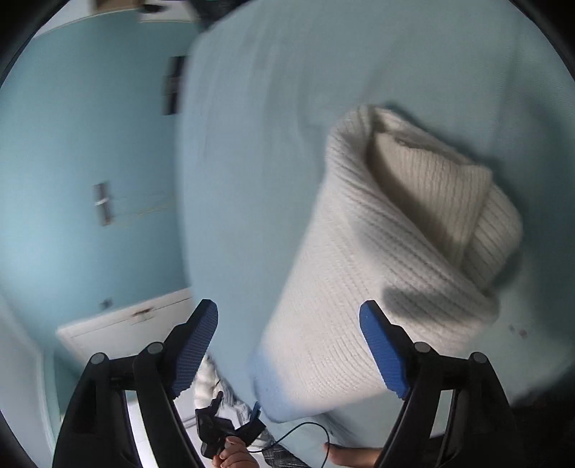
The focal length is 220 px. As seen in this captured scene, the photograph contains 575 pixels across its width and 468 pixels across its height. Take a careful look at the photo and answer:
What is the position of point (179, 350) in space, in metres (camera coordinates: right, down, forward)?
(-0.040, 0.040, 0.069)

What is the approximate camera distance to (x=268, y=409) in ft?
1.10

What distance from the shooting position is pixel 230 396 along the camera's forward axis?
77.4cm

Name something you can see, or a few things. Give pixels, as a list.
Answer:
- white cabinet [125,324]

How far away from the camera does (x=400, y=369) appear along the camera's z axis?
63mm

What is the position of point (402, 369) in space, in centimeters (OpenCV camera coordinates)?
(4.2, 4.5, 6.3)

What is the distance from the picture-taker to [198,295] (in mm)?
676

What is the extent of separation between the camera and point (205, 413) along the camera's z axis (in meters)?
0.28

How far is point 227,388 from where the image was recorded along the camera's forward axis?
805 millimetres

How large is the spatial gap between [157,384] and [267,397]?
0.35m

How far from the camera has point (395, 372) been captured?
0.07 meters

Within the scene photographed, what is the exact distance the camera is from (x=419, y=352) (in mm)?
66
